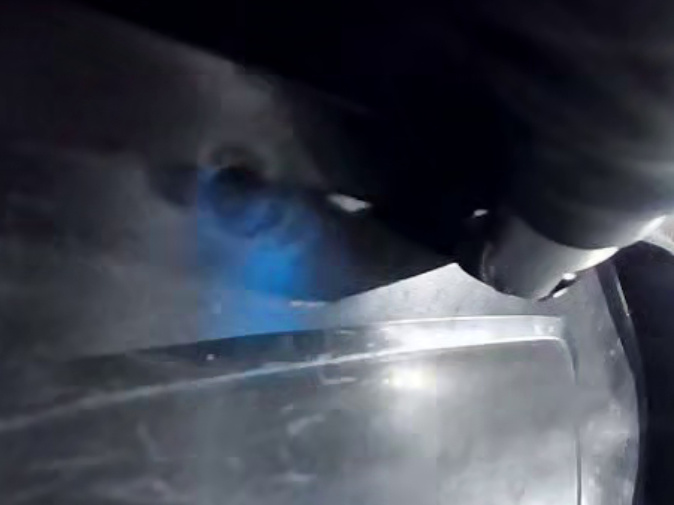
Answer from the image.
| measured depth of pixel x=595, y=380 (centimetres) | 17.6 |
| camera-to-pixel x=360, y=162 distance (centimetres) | 10.2 |
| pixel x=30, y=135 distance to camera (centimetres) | 8.1 |
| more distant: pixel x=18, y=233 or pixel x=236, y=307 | pixel x=236, y=307 |
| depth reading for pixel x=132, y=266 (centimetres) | 9.1 |
